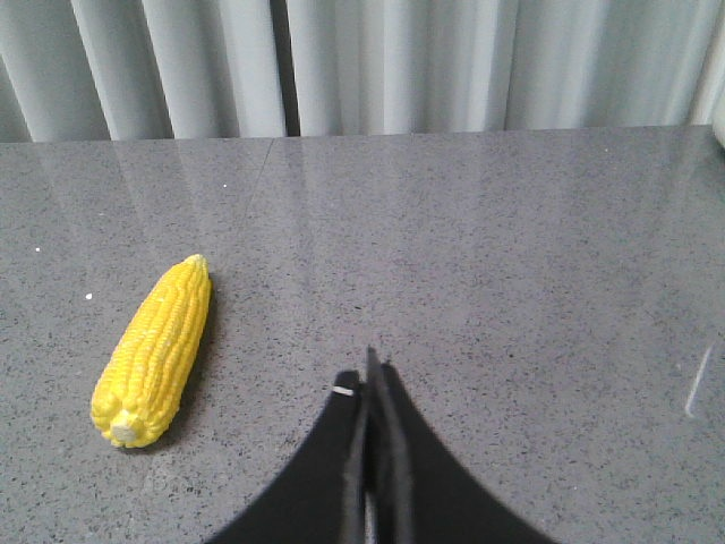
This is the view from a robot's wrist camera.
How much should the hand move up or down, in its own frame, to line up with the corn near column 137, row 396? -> down 12.1 cm
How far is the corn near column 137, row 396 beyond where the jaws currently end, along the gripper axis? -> 18.3 cm
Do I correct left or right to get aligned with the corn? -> left
